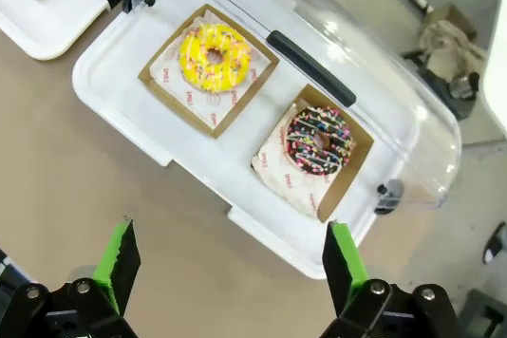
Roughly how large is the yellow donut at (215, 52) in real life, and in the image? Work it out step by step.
Real size ≈ 9.2 cm
Edge pixels: (179, 58), (250, 58)
Size in the image = 250 − 179 = 71 px
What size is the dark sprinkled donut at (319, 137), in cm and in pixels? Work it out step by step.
Real size ≈ 8.9 cm
Edge pixels: (318, 107), (318, 175)
Size in the image = 175 − 107 = 68 px
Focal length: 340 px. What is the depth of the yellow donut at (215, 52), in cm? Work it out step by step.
Distance from the camera = focal length × real size ÷ size in the image = 340 × 9.2 ÷ 71 = 44.1 cm
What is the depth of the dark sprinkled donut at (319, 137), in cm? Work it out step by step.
Distance from the camera = focal length × real size ÷ size in the image = 340 × 8.9 ÷ 68 = 44.5 cm
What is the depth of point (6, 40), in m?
0.433
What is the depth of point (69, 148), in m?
0.432
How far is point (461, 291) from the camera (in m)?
1.420
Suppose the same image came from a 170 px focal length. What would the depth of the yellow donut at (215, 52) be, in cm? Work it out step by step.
Distance from the camera = focal length × real size ÷ size in the image = 170 × 9.2 ÷ 71 = 22.0 cm
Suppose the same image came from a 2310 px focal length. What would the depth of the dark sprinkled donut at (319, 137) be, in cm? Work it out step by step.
Distance from the camera = focal length × real size ÷ size in the image = 2310 × 8.9 ÷ 68 = 302.3 cm
